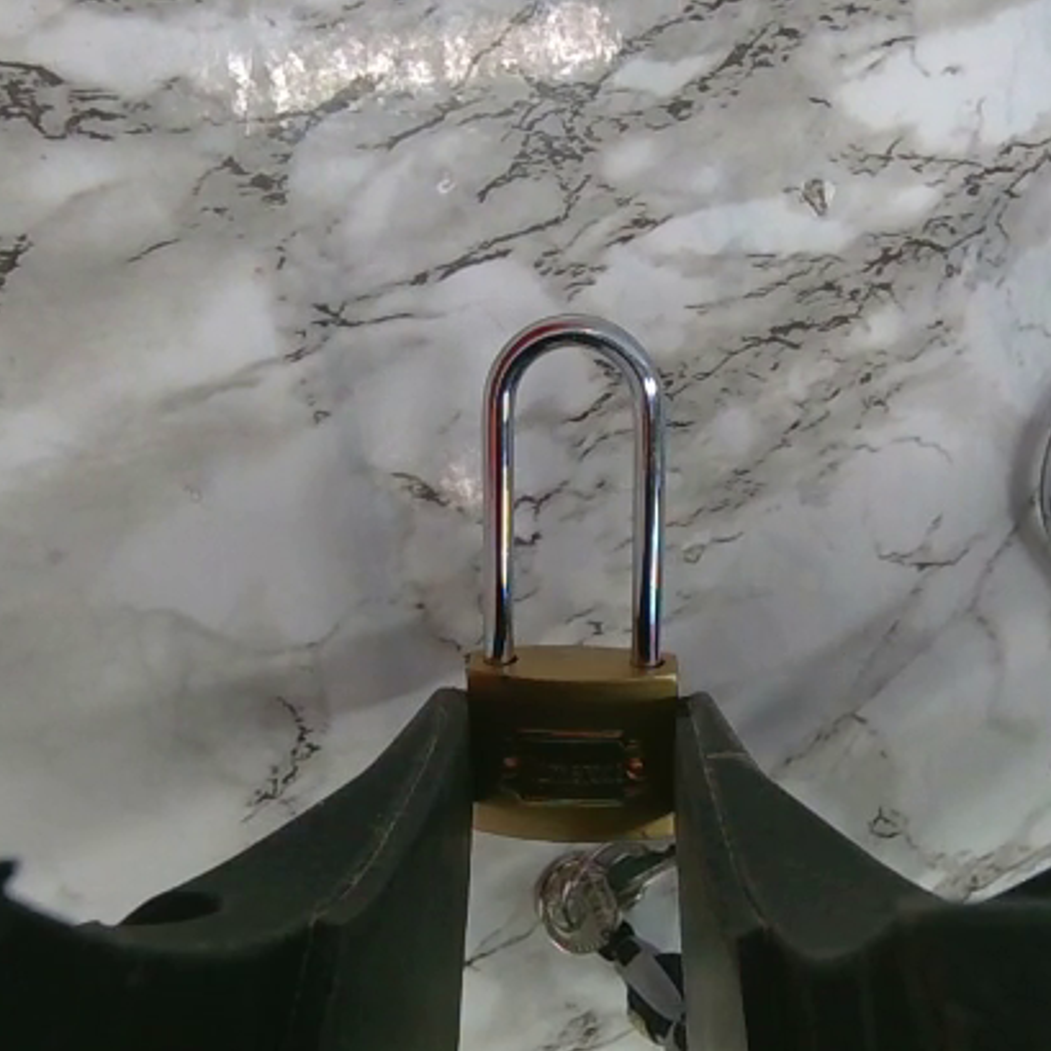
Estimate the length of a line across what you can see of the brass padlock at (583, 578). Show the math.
Physical size ≈ 2.4 cm
Endpoints: (486, 578), (661, 578)
Apparent size = 661 - 486 = 175 px
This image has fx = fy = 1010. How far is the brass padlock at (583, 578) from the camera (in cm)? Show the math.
Depth = focal length · physical size / apparent size = 1010 · 2.4 / 175 = 13.9 cm
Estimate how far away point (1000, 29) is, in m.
0.196
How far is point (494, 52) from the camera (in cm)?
14.8
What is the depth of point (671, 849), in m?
0.087
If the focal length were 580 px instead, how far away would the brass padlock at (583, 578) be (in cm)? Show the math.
Depth = focal length · physical size / apparent size = 580 · 2.4 / 175 = 8.0 cm
